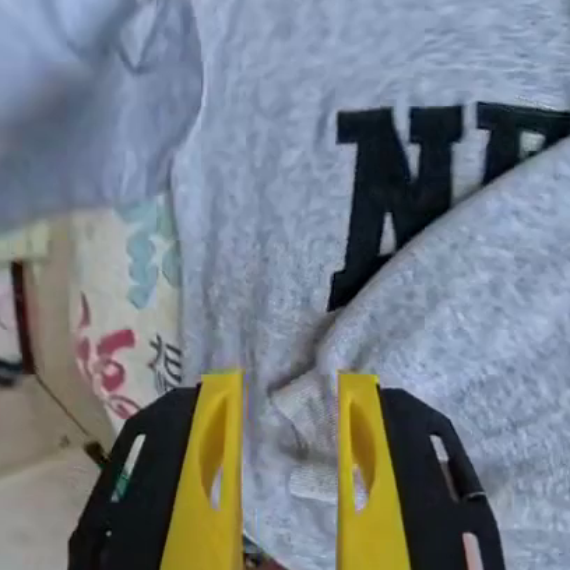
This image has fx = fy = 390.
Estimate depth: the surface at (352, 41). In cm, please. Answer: 26 centimeters or so.
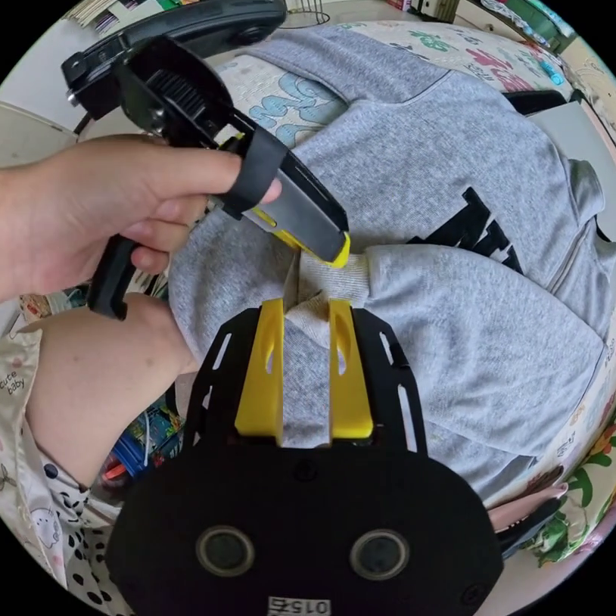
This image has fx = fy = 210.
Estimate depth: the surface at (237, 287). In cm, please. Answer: 25 centimeters or so.
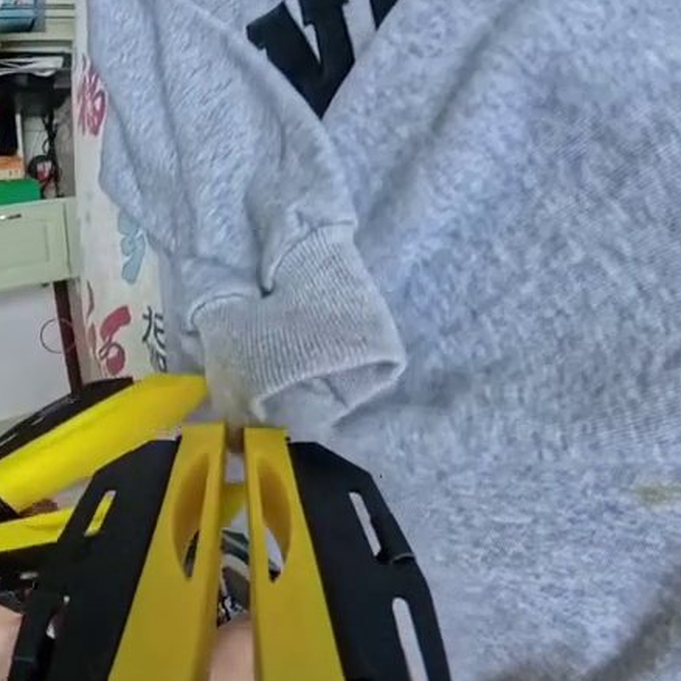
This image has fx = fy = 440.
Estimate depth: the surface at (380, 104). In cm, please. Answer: 20 centimeters or so.
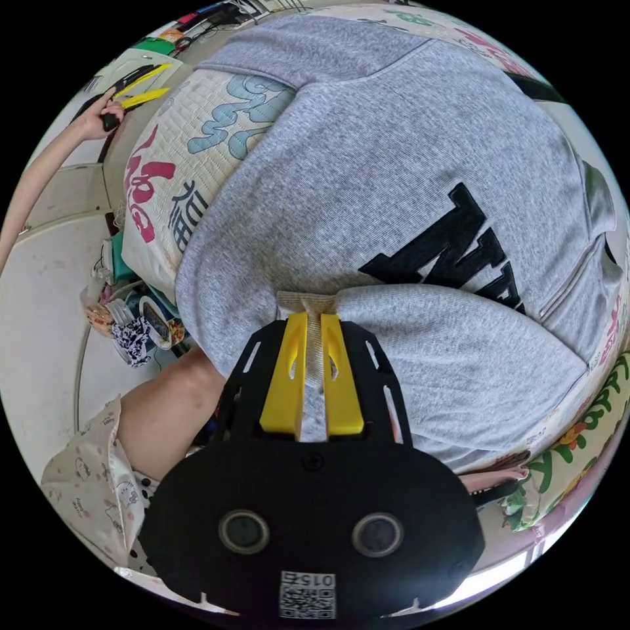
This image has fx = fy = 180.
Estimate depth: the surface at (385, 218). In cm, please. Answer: 16 centimeters or so.
